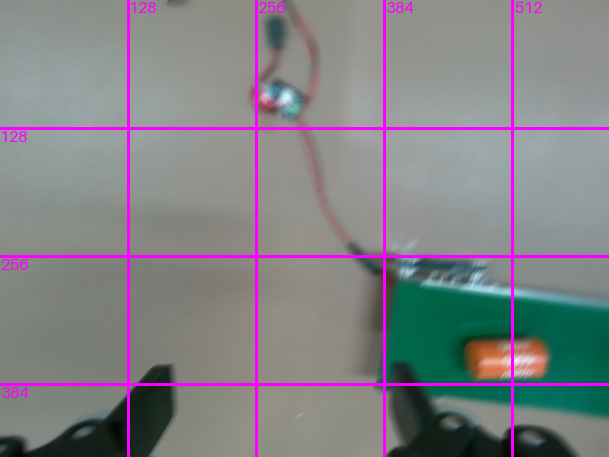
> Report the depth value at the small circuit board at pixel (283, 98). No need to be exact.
48 cm.
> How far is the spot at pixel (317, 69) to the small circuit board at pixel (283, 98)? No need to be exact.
6 cm.
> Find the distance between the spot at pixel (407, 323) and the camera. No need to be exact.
47 cm.
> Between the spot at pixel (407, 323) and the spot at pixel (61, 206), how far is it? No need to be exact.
51 cm.
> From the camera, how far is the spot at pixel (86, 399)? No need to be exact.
57 cm.
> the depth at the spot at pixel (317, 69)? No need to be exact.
49 cm.
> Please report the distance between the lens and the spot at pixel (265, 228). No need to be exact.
52 cm.
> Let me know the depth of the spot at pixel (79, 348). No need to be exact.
56 cm.
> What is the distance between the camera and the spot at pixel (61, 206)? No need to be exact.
52 cm.
